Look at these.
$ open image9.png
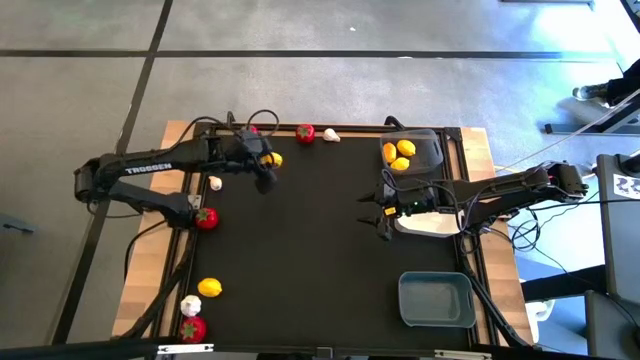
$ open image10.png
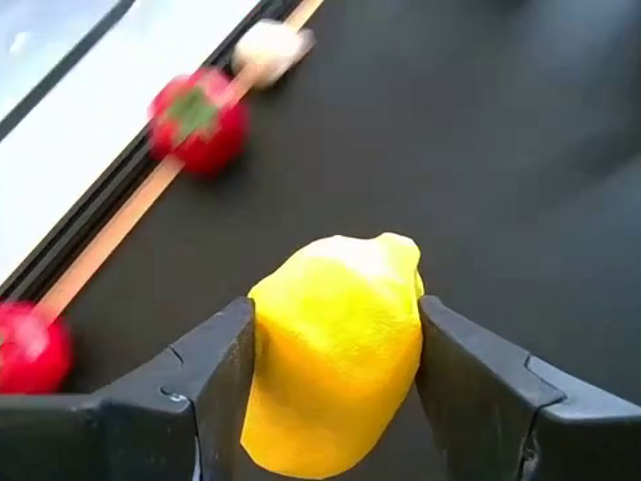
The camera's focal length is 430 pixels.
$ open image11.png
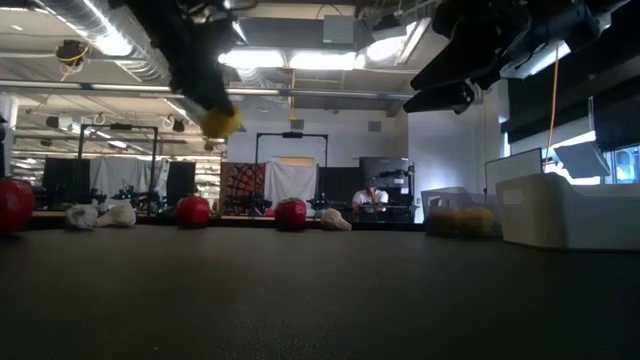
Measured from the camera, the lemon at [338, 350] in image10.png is nine centimetres away.
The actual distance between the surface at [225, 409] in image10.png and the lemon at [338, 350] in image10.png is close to three centimetres.
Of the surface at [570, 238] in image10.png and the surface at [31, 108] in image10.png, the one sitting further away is the surface at [31, 108] in image10.png.
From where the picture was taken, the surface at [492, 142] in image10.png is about thirty-four centimetres away.
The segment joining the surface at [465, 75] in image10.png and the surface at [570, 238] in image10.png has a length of fifteen centimetres.
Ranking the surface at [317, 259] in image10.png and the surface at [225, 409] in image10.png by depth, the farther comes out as the surface at [317, 259] in image10.png.
